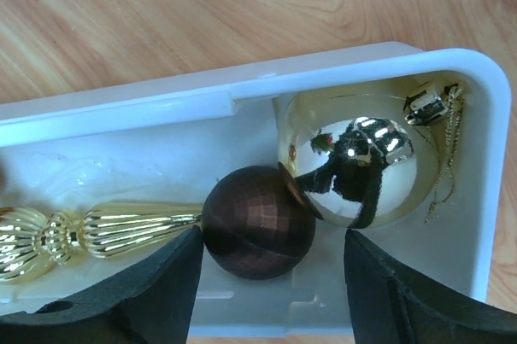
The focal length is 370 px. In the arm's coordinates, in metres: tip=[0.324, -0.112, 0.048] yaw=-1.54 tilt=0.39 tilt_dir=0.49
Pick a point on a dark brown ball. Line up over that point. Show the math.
Dark brown ball: pixel (258, 226)
Spot straight below the gripper: (273, 234)
Error right in the picture ≈ -0.004 m
Error up in the picture ≈ 0.009 m
Picture right, in the arm's axes = (cos(yaw), sin(yaw)) = (cos(-1.54), sin(-1.54)) = (0.031, -1.000)
Picture up, in the arm's axes = (-sin(yaw), cos(yaw)) = (1.000, 0.031)
Move = error right × picture right + error up × picture up = -0.004 × (0.031, -1.000) + 0.009 × (1.000, 0.031) = (0.009, 0.004) m
Target = tip + move = (0.324, -0.112) + (0.009, 0.004) = (0.333, -0.108) m
Distance to move = √(0.009² + 0.004²) = 0.010 m
Lined up before moving (within 0.02 m)? 0.010 < 0.02, so yes
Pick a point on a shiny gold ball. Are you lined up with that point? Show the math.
Shiny gold ball: pixel (359, 158)
Spot straight below the gripper: (273, 234)
Error right in the picture ≈ 0.029 m
Error up in the picture ≈ 0.041 m
Picture right, in the arm's axes = (cos(yaw), sin(yaw)) = (cos(-1.54), sin(-1.54)) = (0.031, -1.000)
Picture up, in the arm's axes = (-sin(yaw), cos(yaw)) = (1.000, 0.031)
Move = error right × picture right + error up × picture up = 0.029 × (0.031, -1.000) + 0.041 × (1.000, 0.031) = (0.042, -0.028) m
Target = tip + move = (0.324, -0.112) + (0.042, -0.028) = (0.366, -0.140) m
Distance to move = √(0.042² + (-0.028)²) = 0.050 m
Lined up (within 0.02 m)? 0.050 ≥ 0.02, so no
